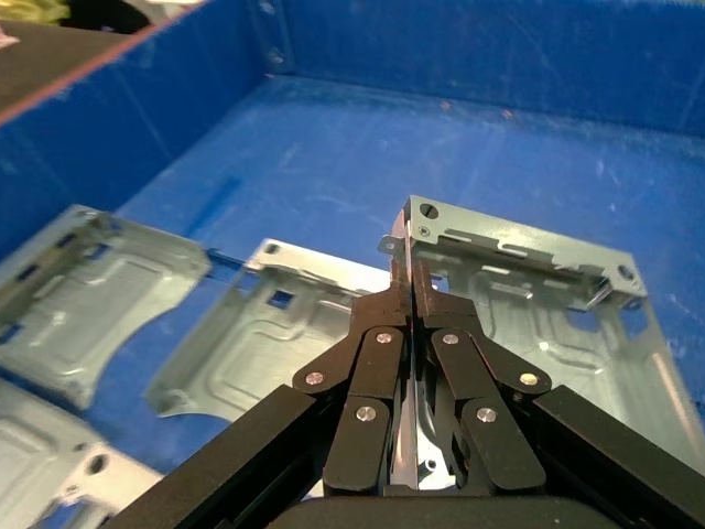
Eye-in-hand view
additional distance the spot at (672, 140) beyond the spot at (641, 259) ... 6.3 centimetres
the spot at (550, 219) depth value ... 28.3 centimetres
the spot at (588, 184) distance from lens ... 29.9 centimetres
